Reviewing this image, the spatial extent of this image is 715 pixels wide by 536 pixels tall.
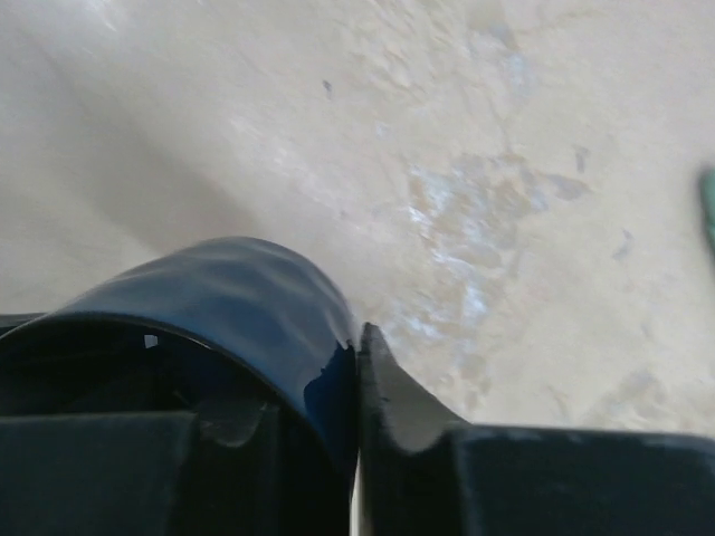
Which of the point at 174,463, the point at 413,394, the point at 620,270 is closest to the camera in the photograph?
the point at 174,463

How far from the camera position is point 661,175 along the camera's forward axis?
0.317 m

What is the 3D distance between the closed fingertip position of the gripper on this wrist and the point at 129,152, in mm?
146

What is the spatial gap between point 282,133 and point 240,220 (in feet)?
0.158

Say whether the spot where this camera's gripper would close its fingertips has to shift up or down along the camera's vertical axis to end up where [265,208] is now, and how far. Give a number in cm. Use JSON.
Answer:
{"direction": "up", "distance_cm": 5.9}

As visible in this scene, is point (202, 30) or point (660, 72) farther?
point (660, 72)

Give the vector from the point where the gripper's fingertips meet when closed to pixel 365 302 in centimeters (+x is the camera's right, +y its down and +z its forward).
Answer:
(1.6, -0.9, 13.3)

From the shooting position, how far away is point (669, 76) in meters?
0.297

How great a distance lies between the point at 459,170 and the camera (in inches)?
10.79

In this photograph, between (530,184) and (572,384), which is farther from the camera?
(572,384)

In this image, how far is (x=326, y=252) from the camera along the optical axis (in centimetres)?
26.4

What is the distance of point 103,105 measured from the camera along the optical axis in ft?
0.695

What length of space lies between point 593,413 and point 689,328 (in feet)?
0.304

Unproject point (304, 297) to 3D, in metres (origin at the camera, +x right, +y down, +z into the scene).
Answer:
(-0.015, 0.008, 0.133)

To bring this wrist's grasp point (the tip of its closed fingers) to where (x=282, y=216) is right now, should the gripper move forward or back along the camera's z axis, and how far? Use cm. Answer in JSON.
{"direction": "forward", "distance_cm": 10.4}

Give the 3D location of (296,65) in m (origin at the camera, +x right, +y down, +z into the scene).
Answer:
(-0.030, -0.097, 0.233)

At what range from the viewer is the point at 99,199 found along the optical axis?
222 millimetres

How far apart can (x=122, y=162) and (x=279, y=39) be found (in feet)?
0.308

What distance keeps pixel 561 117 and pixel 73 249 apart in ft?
0.887

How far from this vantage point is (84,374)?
0.104 metres

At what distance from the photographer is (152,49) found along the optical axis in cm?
21.2

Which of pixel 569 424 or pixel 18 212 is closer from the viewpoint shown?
pixel 18 212

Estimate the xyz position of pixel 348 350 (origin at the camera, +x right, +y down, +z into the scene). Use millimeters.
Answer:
(-3, 21, 126)

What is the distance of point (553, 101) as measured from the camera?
27.9cm

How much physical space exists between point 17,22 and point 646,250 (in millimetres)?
371

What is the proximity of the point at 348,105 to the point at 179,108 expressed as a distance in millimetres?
82

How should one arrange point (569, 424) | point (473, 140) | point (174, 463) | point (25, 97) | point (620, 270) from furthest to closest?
point (569, 424), point (620, 270), point (473, 140), point (25, 97), point (174, 463)
